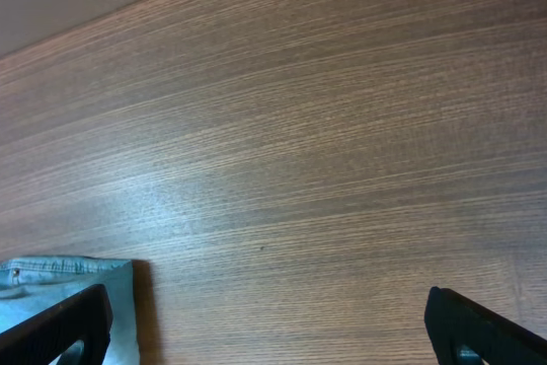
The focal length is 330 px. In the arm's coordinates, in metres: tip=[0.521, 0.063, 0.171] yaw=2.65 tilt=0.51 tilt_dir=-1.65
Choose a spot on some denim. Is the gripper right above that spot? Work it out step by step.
Denim: at (5, 290)
Spot straight below the gripper: (325, 232)
Error right in the image ≈ -0.327 m
Error up in the image ≈ -0.071 m
Image right, in the arm's axes = (cos(yaw), sin(yaw)) = (cos(2.65), sin(2.65)) = (-0.882, 0.472)
Image up, in the arm's axes = (-sin(yaw), cos(yaw)) = (-0.472, -0.882)
Move = error right × image right + error up × image up = -0.327 × (-0.882, 0.472) + (-0.071) × (-0.472, -0.882) = (0.322, -0.092) m
Goal = tip + move = (0.521, 0.063) + (0.322, -0.092) = (0.843, -0.029) m
Distance to move = √(0.322² + (-0.092)²) = 0.335 m
Lined up (within 0.02 m)? 0.335 ≥ 0.02, so no
